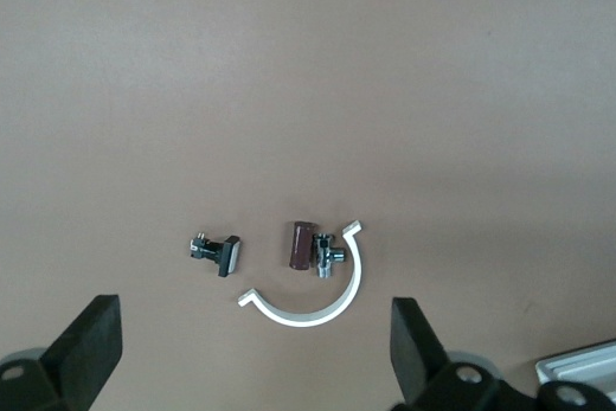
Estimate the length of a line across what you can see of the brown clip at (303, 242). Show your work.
Actual size ≈ 6.4 cm
Edges: (300, 269), (306, 222)
Size in the image = √((306 - 300)² + (269 - 222)²) = 47 px
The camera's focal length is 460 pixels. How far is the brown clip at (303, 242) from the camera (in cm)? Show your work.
Distance from the camera = focal length × actual size / size in the image = 460 × 6.4 / 47 = 62.6 cm
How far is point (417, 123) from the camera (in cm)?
61.5
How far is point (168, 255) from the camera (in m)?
0.645
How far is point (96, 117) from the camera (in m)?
0.627
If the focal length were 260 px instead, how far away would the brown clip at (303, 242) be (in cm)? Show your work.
Distance from the camera = focal length × actual size / size in the image = 260 × 6.4 / 47 = 35.4 cm
